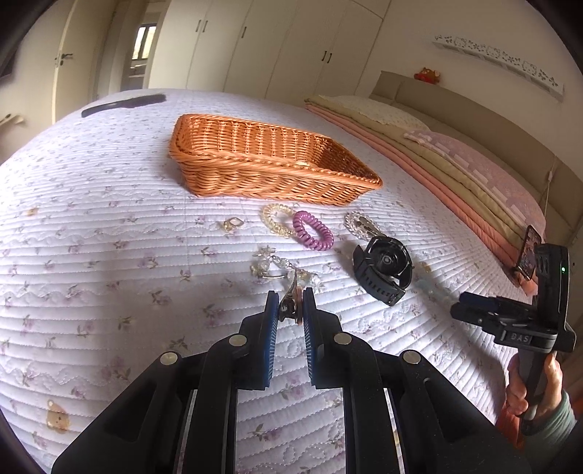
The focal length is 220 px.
Of point <327, 77> and point <211, 85>, the camera is farther from point <327, 77>.
From the viewpoint of this photo, point <115, 160> is 24 cm away.
The distance separating point <115, 160> and point <327, 77> is roughly 233 cm.
Of point <158, 146> and point <328, 150>, the more remote from the camera is point <328, 150>.
From the lens, point <151, 85> is about 131 cm away.
Straight-line distance, point <151, 85> to point <328, 150>: 198 cm.
